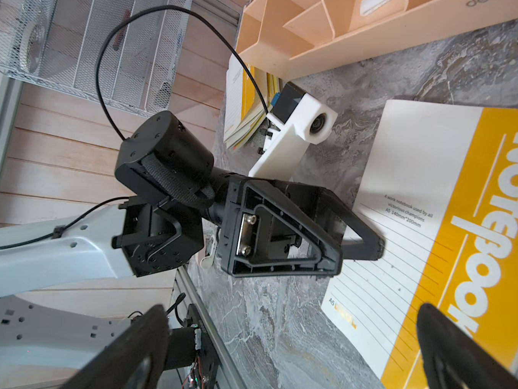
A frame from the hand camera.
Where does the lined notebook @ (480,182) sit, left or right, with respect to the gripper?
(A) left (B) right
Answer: B
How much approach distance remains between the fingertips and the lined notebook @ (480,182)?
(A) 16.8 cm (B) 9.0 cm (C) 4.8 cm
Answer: B
